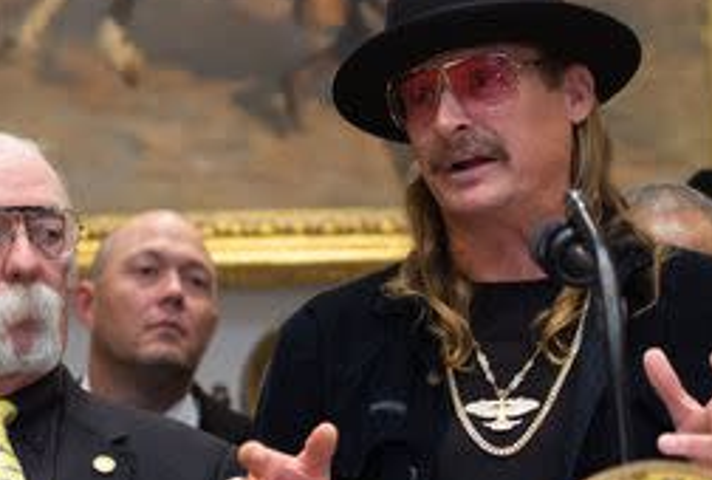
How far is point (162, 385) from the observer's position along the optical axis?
606 centimetres

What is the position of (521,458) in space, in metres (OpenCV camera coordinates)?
(0.22, 0.29, 3.47)

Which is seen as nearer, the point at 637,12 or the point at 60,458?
the point at 60,458

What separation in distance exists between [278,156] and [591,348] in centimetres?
556

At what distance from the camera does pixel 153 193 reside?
8956mm

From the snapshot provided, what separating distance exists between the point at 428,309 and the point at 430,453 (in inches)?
9.3

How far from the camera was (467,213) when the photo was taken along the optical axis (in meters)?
3.57

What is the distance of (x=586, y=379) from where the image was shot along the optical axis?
3.47 metres

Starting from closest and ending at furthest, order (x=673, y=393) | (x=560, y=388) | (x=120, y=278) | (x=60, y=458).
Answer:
(x=673, y=393) → (x=560, y=388) → (x=60, y=458) → (x=120, y=278)

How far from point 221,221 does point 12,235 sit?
14.6 ft

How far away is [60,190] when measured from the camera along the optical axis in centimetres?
455

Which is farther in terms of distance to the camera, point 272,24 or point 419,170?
point 272,24

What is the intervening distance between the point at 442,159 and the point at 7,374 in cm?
108

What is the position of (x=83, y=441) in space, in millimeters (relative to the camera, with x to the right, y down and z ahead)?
(-455, 338, 4251)

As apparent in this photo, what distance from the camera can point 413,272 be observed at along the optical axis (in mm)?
3709

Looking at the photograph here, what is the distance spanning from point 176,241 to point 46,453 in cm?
204

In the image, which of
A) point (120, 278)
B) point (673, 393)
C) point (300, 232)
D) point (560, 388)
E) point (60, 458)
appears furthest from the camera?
point (300, 232)

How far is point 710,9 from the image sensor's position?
362 inches

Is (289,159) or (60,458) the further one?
(289,159)

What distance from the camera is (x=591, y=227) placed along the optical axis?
2893 millimetres

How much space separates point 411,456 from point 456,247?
36cm

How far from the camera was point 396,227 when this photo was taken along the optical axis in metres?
9.02

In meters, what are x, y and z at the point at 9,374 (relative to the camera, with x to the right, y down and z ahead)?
(-0.59, 0.23, 4.31)
